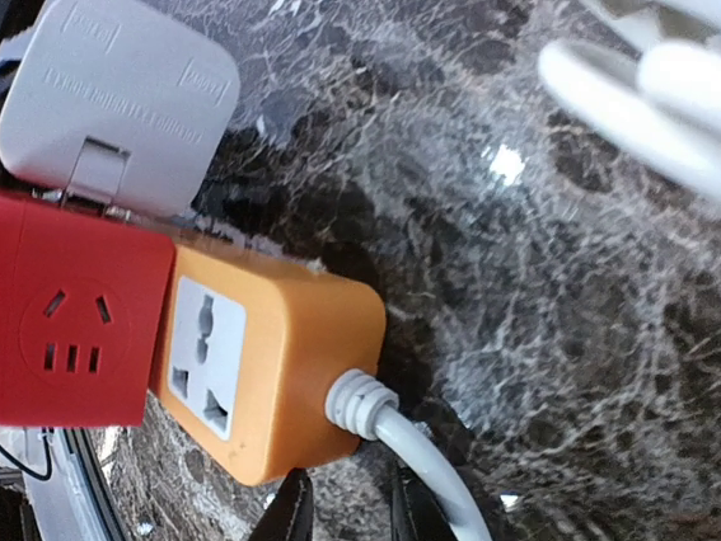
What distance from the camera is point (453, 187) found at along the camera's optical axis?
0.096m

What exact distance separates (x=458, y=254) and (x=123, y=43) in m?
0.094

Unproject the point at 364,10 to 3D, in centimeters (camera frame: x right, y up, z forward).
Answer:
(0.1, 8.0, 11.8)

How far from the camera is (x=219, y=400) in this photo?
96 millimetres

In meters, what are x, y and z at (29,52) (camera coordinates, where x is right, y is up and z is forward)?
(-0.076, 0.050, 0.071)

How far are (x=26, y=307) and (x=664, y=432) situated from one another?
0.140 metres

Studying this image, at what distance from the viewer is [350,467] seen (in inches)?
4.27

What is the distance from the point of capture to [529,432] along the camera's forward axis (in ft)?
0.262

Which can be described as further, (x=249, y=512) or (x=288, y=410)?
(x=249, y=512)

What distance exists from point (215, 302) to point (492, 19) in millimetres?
96

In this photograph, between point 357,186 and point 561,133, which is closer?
point 561,133

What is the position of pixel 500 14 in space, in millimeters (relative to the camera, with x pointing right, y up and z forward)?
(34, 62, 89)

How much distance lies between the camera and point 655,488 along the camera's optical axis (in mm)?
62

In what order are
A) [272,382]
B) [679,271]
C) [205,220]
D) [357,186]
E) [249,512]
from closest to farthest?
[679,271], [272,382], [357,186], [249,512], [205,220]

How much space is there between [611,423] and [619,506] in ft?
0.057

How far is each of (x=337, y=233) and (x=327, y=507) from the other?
0.257 feet

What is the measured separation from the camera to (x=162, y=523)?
0.597ft

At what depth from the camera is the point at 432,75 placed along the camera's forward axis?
0.332ft

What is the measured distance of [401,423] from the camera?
0.283ft

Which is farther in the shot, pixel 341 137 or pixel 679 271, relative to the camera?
pixel 341 137

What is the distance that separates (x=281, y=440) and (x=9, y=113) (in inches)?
3.85

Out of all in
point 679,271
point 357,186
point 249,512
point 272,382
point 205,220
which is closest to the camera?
point 679,271

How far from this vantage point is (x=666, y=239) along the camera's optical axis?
0.217ft
